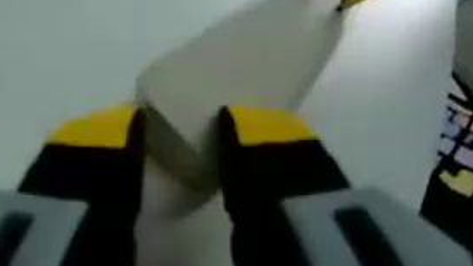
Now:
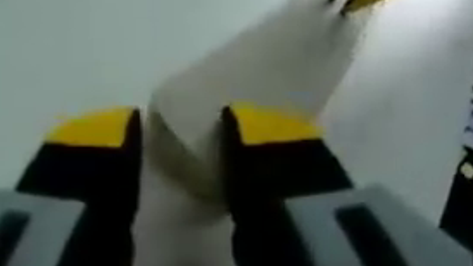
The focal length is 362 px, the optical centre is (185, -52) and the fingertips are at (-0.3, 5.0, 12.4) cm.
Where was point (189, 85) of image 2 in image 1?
[177, 71]
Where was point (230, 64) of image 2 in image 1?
[215, 52]
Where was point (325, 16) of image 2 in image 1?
[307, 10]
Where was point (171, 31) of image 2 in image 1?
[154, 16]
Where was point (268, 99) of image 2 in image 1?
[252, 89]
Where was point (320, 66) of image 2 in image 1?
[301, 58]
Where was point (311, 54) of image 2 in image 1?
[293, 46]
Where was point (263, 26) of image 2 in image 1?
[245, 15]
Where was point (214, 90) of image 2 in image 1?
[200, 73]
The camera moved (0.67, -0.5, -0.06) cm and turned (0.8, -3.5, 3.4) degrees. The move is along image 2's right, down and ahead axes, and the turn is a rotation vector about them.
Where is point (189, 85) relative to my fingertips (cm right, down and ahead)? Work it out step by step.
Match in image 1: (177, 71)
Lens distortion: small
Corrected for the turn = (177, 71) rotated by (-0.8, 3.5, -3.4) degrees = (207, 76)
Parallax in x = 207 − 189 = 18 px
Pixels from centre = 207 − 185 = 22 px
Depth = (focal length × move right − pixels from centre × move ahead) ÷ parallax = (362 × 0.67 − 22 × (-0.06)) ÷ 18 = (242.54 − (-1.32)) ÷ 18 = 243.86 ÷ 18 = 13.5 cm
Right of the camera ≈ 0.1 cm
Down from the camera ≈ 5.4 cm
From the fingertips = (right, down, depth) − fingertips = (0.1, 5.4, 13.5) − (-0.3, 5.0, 12.4) = (0.4, 0.4, 1.1) cm
Is that point where the fingertips would close? maybe
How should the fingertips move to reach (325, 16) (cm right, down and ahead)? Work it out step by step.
Match in image 1: (307, 10)
Lens distortion: too large to triangulate
Depth ≈ 22.9 cm
Right of the camera ≈ 9.4 cm
Down from the camera ≈ 4.6 cm
From the fingertips = (right, down, depth) − fingertips = (9.4, 4.6, 22.9) − (-0.3, 5.0, 12.4) = (9.7, -0.4, 10.5) cm
Is that point where the fingertips would close? no
